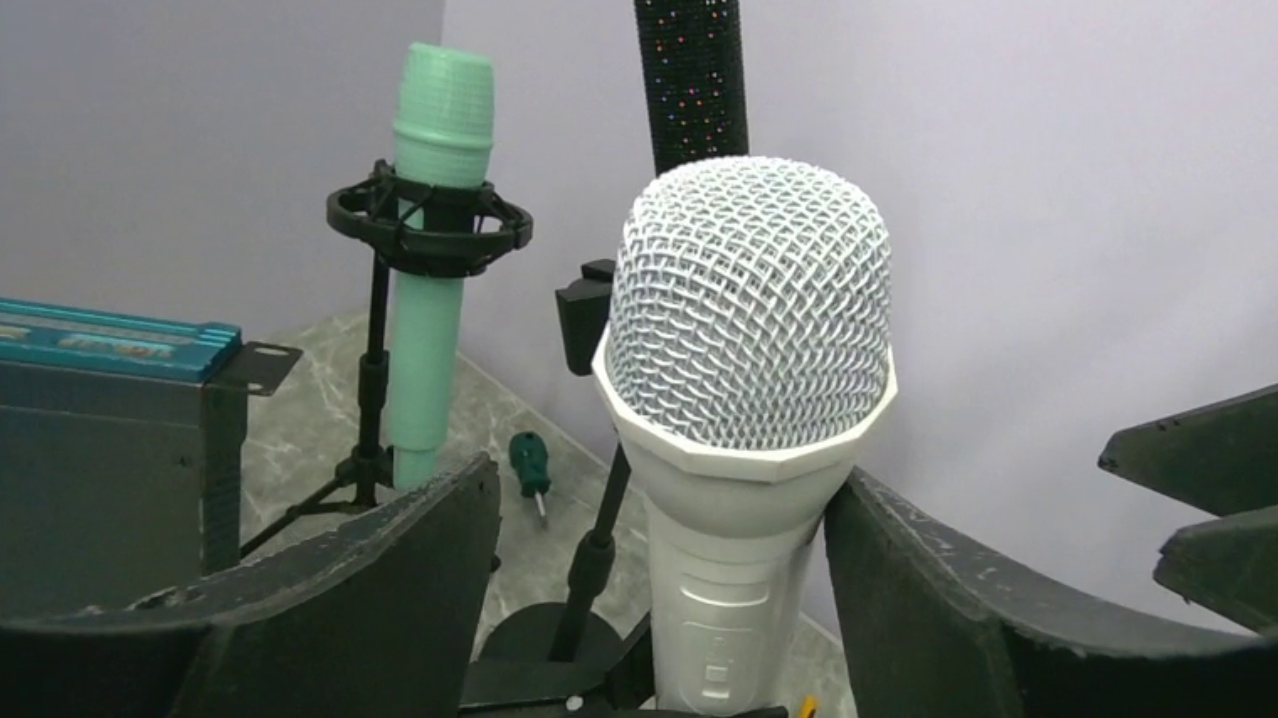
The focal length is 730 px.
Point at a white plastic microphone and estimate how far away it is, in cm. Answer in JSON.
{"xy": [744, 372], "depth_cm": 10.0}
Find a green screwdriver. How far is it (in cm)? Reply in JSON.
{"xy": [527, 444], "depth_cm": 65.0}
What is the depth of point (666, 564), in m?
0.132
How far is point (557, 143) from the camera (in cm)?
64.8
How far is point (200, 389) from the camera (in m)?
0.233
